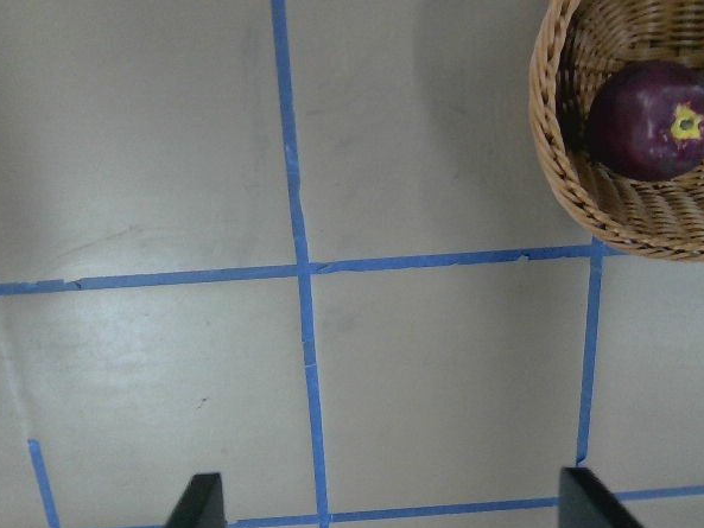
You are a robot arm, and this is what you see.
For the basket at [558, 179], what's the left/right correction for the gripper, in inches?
Roughly 4.9 in right for the basket at [558, 179].
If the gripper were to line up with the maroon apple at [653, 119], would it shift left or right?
Right, that's it.
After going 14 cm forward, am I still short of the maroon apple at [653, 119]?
Yes
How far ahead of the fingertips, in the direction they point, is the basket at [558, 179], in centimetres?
The basket at [558, 179] is 20.9 cm ahead.
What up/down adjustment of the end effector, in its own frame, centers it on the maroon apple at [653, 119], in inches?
Go 5.4 in up.
